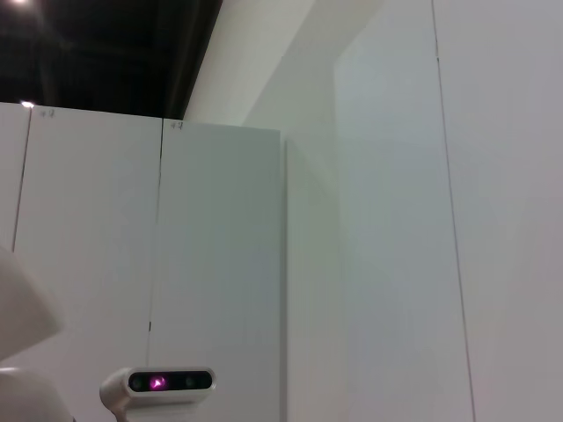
Query: Where along the depth axis is the spot at x=193, y=104, counting from the camera in cm?
Result: 297 centimeters.
Query: Tell me how far it is between the spot at x=179, y=186 and the spot at x=242, y=253. (Unit: cm)
Result: 23 centimeters.
Query: What depth would a depth sensor at the camera report for the spot at x=179, y=186 in cm?
Result: 135 centimeters.
Query: distance camera the spot at x=242, y=253
(Unit: cm)
Result: 135 centimeters.
